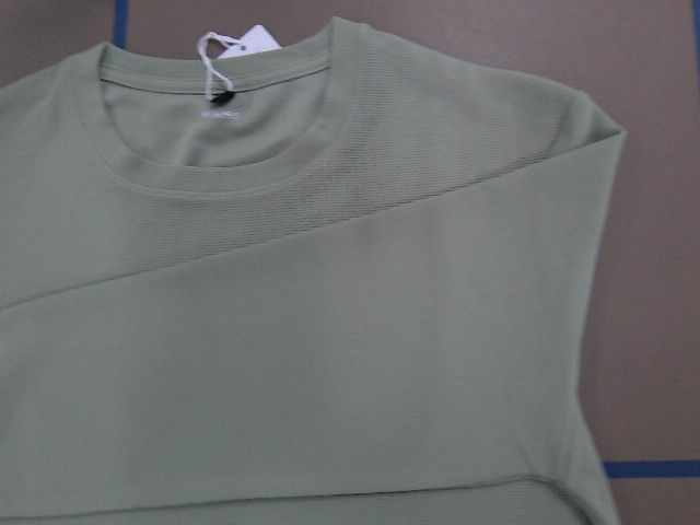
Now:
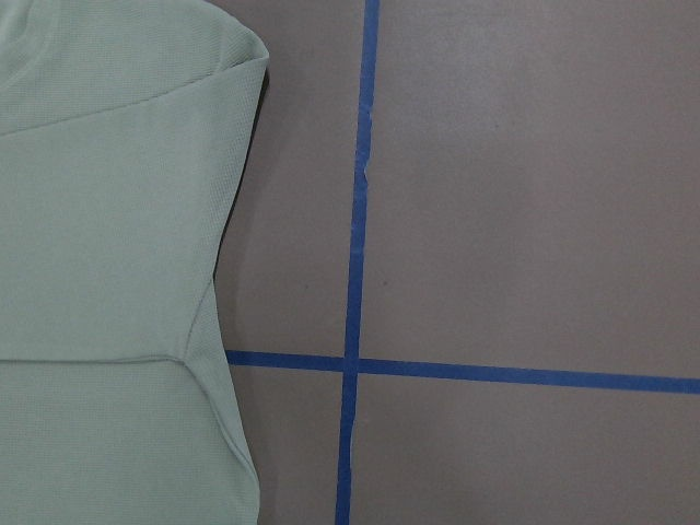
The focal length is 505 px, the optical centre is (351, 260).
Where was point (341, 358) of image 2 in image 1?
out of view
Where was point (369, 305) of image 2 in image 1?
out of view
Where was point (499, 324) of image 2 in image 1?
out of view
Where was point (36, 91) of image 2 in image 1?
[339, 179]
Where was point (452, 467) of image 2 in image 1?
out of view
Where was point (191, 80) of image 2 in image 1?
[521, 160]
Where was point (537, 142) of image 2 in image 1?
out of view
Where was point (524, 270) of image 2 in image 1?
out of view
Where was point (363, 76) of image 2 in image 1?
out of view
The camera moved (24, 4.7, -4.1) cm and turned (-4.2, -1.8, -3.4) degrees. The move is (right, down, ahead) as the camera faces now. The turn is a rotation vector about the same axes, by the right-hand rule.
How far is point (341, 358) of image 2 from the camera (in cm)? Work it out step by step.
In image 1: out of view, so can't triangulate
Depth by eye ~ 34.7 cm
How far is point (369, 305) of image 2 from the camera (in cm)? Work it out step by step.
In image 1: out of view, so can't triangulate
Depth by eye ~ 34.7 cm
